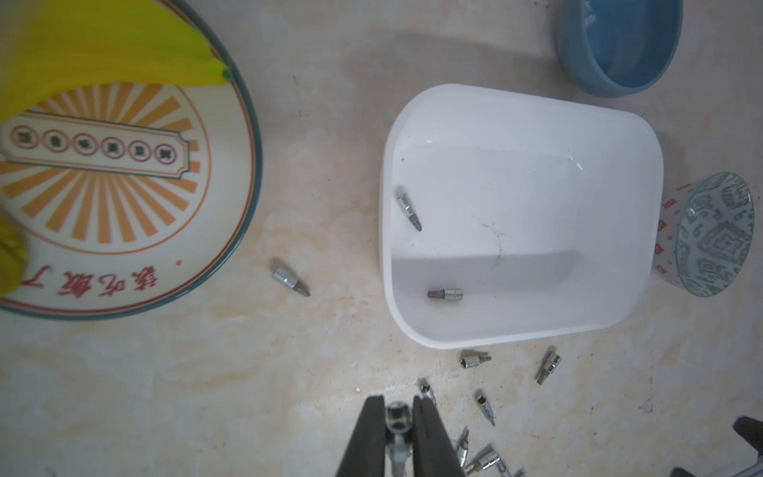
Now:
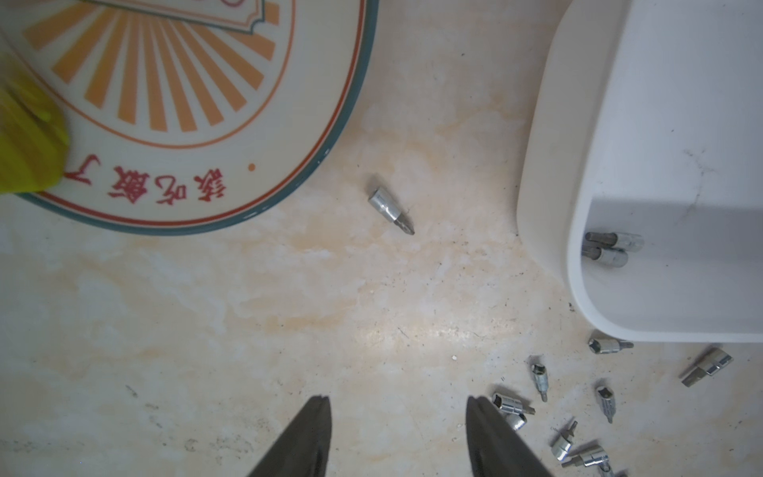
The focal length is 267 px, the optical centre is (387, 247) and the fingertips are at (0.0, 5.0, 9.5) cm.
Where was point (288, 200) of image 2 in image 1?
[209, 281]
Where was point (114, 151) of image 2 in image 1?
[65, 261]
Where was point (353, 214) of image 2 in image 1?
[262, 286]
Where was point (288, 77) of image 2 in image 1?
[206, 202]
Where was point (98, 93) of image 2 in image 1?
[57, 222]
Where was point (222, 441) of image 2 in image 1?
out of view
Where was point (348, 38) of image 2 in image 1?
[245, 178]
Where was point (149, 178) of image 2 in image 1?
[94, 278]
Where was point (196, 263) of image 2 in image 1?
[129, 339]
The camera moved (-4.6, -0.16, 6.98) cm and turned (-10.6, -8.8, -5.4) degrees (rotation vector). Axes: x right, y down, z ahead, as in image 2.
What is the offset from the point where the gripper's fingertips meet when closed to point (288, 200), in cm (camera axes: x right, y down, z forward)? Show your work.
Match in image 1: (209, 281)
Lens distortion: small
Corrected for the turn = (209, 281) rotated by (10.6, 8.8, 5.4) degrees = (263, 217)
Parallax in x = 263 − 288 = -25 px
Pixels from centre = 263 − 387 = -124 px
Depth = (focal length × move right − pixels from centre × move ahead) ÷ parallax = (267 × (-4.6) − (-124) × 6.98) ÷ (-25) = (-1228.2 − (-865.52)) ÷ (-25) = -362.68 ÷ (-25) = 14.5 cm
Right of the camera ≈ -5.4 cm
Down from the camera ≈ -2.4 cm
Offset = (right, down, depth) − fingertips = (-5.4, -2.4, 14.5) − (0.0, 5.0, 9.5) = (-5.4, -7.4, 5.0) cm
Between the fingers? no
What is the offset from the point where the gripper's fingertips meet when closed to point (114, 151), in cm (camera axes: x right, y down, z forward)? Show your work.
Match in image 1: (65, 261)
Lens distortion: small, but non-square pixels can throw off triangulation
Estimated depth ≈ 12.7 cm
Right of the camera ≈ -13.0 cm
Down from the camera ≈ -4.3 cm
Offset = (right, down, depth) − fingertips = (-13.0, -4.3, 12.7) − (0.0, 5.0, 9.5) = (-13.0, -9.3, 3.2) cm
Between the fingers? no
